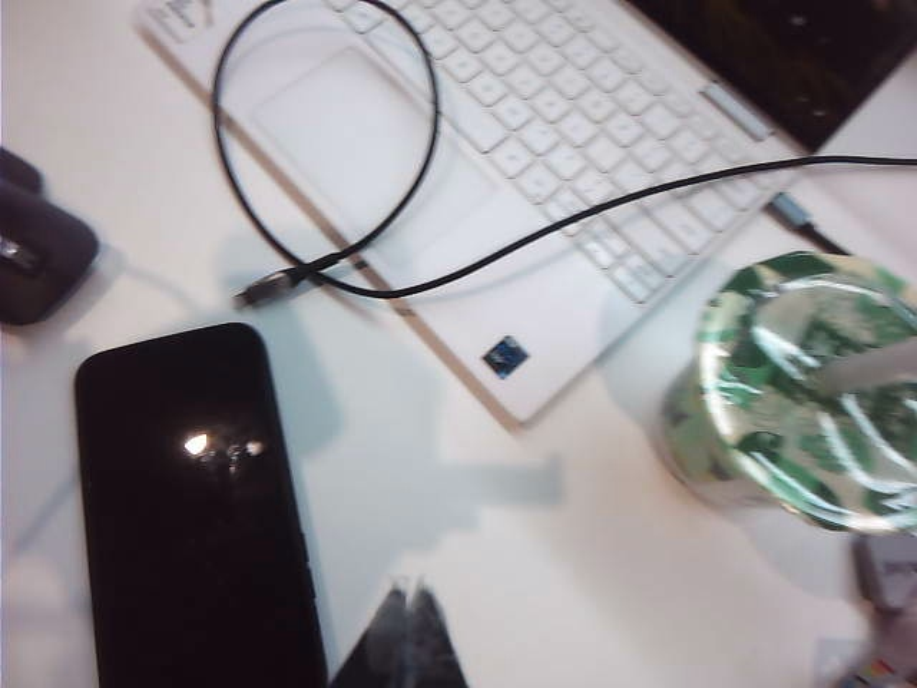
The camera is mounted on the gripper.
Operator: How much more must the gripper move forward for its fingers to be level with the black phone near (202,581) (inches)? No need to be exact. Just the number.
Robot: 4
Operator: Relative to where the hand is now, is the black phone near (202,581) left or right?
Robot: left
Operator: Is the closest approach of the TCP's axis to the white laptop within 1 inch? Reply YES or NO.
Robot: NO.
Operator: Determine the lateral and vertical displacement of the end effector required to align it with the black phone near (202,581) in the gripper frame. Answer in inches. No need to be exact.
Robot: left: 4; down: 5
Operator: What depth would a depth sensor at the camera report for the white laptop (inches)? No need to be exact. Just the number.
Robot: 13
